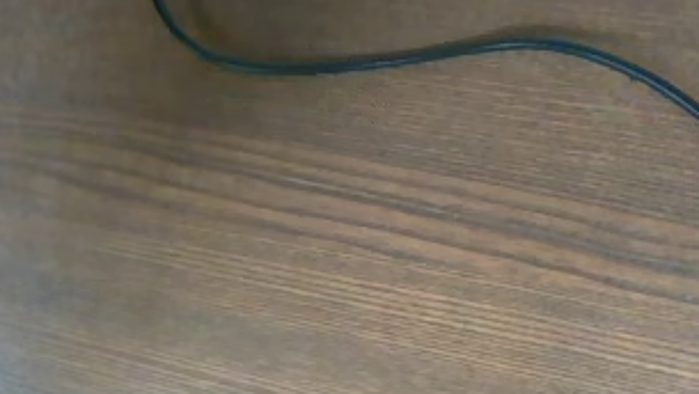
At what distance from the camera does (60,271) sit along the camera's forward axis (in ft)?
1.15

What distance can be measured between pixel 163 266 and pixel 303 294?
2.67 inches

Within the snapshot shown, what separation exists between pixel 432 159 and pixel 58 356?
194mm

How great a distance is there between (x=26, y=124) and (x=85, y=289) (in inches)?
3.48

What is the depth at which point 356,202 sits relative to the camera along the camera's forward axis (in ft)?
1.03

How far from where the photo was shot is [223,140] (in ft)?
1.11

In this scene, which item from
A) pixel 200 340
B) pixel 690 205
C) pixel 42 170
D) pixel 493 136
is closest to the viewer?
pixel 690 205

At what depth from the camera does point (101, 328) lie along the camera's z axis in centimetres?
34.0

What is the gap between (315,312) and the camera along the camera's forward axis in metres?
0.31

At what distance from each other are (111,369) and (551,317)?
0.20m

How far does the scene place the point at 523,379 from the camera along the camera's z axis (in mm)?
283

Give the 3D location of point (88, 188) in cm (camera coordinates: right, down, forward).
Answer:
(-12.1, -0.3, 35.4)

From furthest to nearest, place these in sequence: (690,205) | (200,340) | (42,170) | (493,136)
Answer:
(42,170) > (200,340) > (493,136) > (690,205)

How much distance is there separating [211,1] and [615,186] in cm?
19.8

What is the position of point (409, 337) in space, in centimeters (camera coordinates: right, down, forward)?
(2.5, 5.8, 29.9)

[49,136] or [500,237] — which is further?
[49,136]

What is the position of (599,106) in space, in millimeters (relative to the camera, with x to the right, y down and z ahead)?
(99, -35, 293)

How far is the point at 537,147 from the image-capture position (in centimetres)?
29.7

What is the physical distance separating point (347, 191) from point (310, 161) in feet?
0.07

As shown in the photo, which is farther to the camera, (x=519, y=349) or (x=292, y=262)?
(x=292, y=262)

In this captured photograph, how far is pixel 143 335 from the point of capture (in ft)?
1.09

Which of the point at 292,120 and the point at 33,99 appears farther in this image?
the point at 33,99

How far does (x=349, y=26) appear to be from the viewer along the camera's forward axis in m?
0.33
